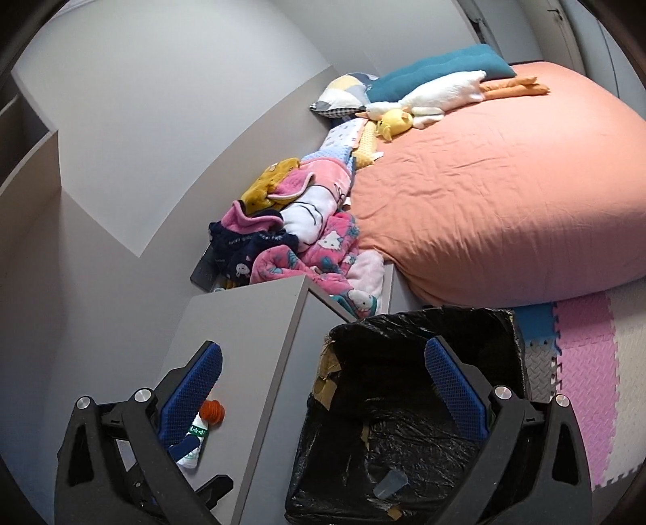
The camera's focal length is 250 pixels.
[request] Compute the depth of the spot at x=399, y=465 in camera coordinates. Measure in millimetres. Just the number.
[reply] 370
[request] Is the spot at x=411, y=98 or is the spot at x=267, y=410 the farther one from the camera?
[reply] spot at x=411, y=98
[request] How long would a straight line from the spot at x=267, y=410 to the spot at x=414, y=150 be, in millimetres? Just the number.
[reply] 1090
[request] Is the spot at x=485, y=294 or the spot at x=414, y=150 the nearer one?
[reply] spot at x=485, y=294
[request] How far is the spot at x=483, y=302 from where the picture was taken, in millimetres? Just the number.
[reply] 692
